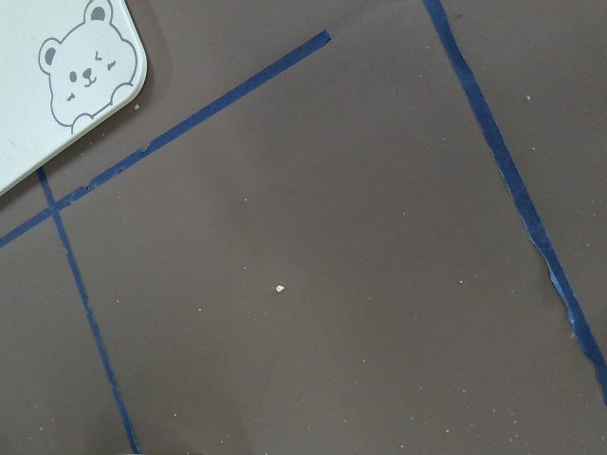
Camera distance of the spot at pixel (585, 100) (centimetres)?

26.8 centimetres

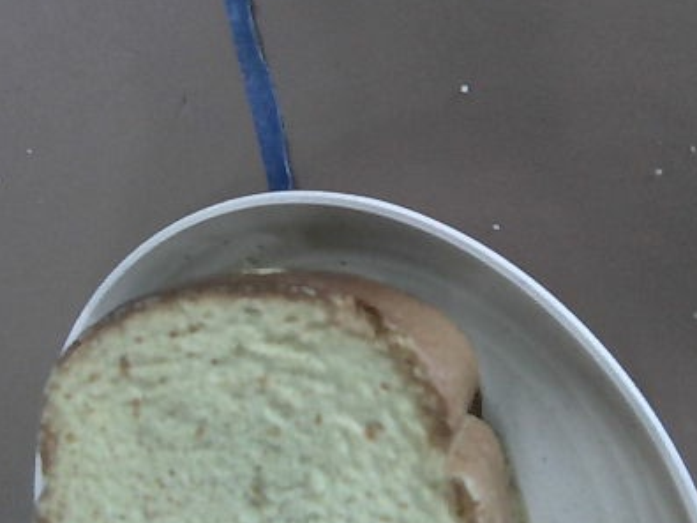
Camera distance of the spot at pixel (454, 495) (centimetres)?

16.2 centimetres

